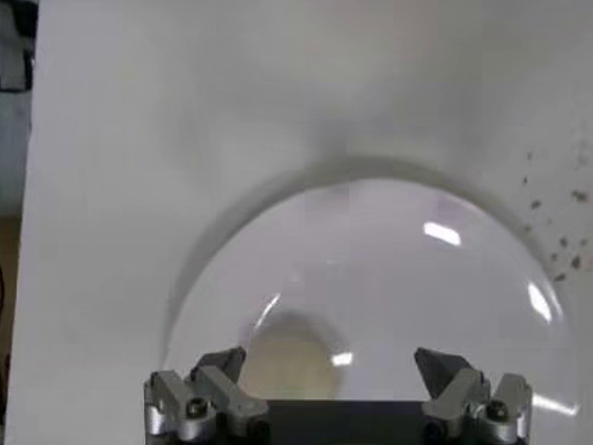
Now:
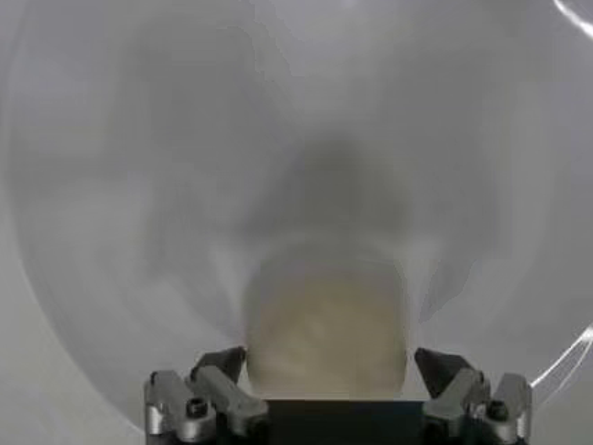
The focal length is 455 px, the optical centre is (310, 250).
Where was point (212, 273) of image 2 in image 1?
out of view
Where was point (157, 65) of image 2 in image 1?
[256, 310]
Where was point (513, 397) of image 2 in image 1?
on the gripper
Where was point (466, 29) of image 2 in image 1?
[456, 292]
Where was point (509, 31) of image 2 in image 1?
[484, 295]
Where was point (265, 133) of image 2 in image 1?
[321, 354]
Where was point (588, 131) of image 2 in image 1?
[537, 362]
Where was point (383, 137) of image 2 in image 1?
[398, 359]
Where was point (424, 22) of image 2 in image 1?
[429, 287]
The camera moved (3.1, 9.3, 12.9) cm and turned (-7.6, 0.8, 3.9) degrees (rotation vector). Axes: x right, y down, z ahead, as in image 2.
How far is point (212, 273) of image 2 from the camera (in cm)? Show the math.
Match in image 1: out of view, so can't triangulate
Estimated depth: about 23.8 cm
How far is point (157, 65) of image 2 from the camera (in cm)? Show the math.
Match in image 1: (256, 310)
Lens distortion: small
With the camera's turn undone = (256, 310) rotated by (7.6, -0.8, -3.9) degrees = (252, 253)
Shift in y = 253 - 65 = 188 px
Pixels from centre = 253 - 250 = 3 px
Depth = (focal length * move down - pixels from centre * move ahead) / shift = (455 * 9.3 - 3 * 12.9) / 188 = (4231.5 - 38.7) / 188 = 4192.8 / 188 = 22.3 cm
